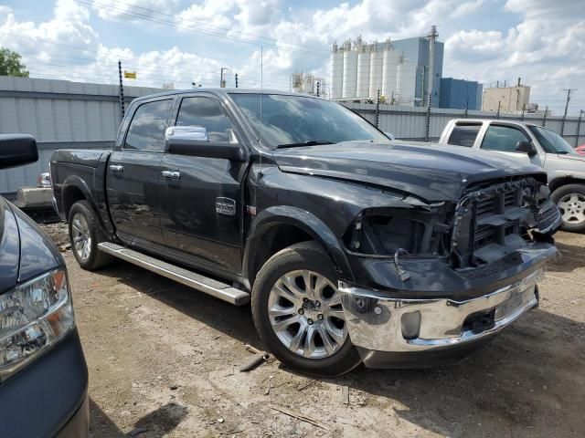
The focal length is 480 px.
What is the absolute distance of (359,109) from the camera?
14.9 m

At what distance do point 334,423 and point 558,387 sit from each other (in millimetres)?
1571

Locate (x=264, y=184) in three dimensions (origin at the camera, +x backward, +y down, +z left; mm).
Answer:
(-3281, -235, 191)

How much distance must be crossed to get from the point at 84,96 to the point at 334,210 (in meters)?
8.63

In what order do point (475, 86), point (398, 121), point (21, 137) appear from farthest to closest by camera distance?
1. point (475, 86)
2. point (398, 121)
3. point (21, 137)

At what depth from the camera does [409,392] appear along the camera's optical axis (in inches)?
119

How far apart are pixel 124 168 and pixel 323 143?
2.07 m

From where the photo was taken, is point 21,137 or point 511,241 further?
point 511,241

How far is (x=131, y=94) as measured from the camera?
10.5m

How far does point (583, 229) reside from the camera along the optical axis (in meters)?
7.85

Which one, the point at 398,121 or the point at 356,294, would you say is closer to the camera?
the point at 356,294

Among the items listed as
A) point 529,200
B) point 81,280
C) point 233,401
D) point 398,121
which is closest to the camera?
point 233,401

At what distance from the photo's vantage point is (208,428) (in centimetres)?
267

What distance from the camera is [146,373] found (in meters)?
3.26

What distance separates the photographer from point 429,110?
1667 centimetres

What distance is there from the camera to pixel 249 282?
3504mm

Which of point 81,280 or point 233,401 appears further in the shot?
point 81,280

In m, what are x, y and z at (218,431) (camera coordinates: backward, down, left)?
(-2.64, 1.17, 0.41)

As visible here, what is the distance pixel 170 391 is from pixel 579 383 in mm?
2686

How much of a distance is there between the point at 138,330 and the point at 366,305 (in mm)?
2208

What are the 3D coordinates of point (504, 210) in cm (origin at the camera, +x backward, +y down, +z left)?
(-313, -6, -139)

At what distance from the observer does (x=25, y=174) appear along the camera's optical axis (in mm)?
9297

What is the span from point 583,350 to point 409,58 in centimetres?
4820
